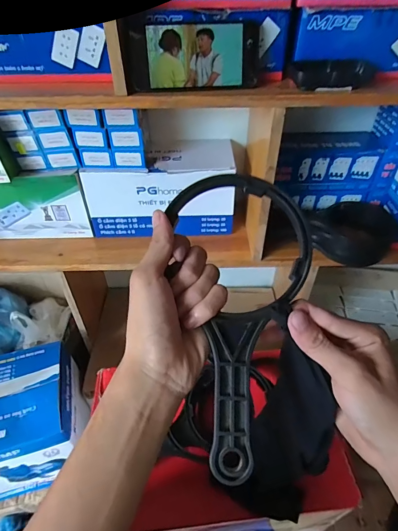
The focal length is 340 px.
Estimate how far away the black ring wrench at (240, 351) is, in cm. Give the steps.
Opposite edges: (218, 174), (246, 481)
Physical size across the view ≈ 25.0 cm
Size in pixels = sqrt((246 - 218)^2 + (481 - 174)^2) = 308 px
Depth = focal length * physical size / size in pixels = 340 * 25.0 / 308 = 27.6 cm
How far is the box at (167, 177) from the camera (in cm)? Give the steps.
Opposite edges: (79, 172), (238, 169)
Physical size across the view ≈ 32.4 cm
Size in pixels = sqrt((238 - 79)^2 + (172 - 169)^2) = 159 px
Depth = focal length * physical size / size in pixels = 340 * 32.4 / 159 = 69.3 cm
